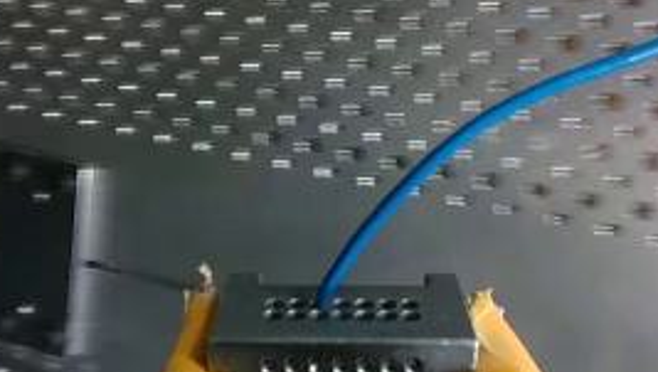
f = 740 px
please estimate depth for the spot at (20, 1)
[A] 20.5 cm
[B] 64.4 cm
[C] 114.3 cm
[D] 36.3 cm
D
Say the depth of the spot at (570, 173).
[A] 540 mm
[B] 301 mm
B
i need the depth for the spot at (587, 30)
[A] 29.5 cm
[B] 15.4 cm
A
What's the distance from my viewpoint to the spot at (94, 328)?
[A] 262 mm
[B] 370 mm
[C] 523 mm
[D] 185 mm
B
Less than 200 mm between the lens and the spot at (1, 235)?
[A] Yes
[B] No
B
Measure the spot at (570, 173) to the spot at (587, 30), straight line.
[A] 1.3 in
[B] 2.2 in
B
